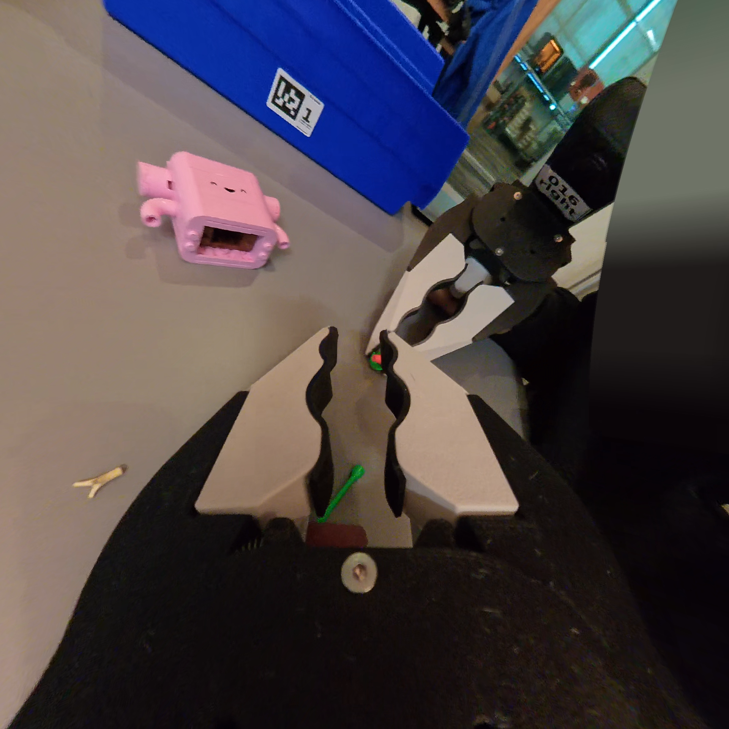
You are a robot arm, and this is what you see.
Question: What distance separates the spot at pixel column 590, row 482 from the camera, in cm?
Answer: 25.6

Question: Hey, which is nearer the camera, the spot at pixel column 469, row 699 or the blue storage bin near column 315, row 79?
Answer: spot at pixel column 469, row 699

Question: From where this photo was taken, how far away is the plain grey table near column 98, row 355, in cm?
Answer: 13.0

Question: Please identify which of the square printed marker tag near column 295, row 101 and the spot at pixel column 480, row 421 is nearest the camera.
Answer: spot at pixel column 480, row 421

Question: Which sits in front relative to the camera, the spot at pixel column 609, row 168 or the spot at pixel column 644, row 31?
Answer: spot at pixel column 609, row 168

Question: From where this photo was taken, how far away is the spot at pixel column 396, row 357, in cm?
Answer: 11.5

